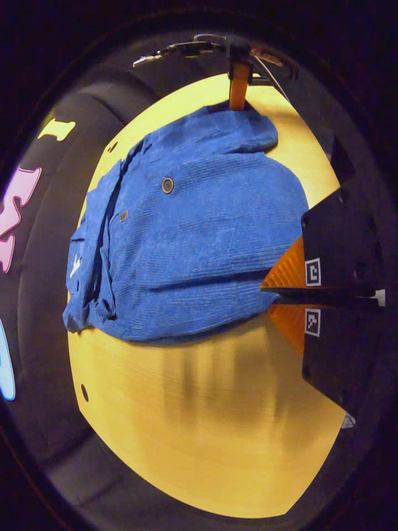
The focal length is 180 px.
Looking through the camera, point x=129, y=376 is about 20.2 centimeters away.
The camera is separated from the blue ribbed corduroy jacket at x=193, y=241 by 18.4 centimeters.
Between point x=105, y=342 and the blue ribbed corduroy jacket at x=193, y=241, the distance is 23.8 centimeters.
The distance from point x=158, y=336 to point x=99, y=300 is 16.7 centimeters.
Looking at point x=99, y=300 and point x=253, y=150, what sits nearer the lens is point x=253, y=150.
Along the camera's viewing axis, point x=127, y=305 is 22.2 centimeters out.
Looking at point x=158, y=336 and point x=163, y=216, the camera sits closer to point x=158, y=336.
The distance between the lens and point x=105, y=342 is 24.2 centimeters.
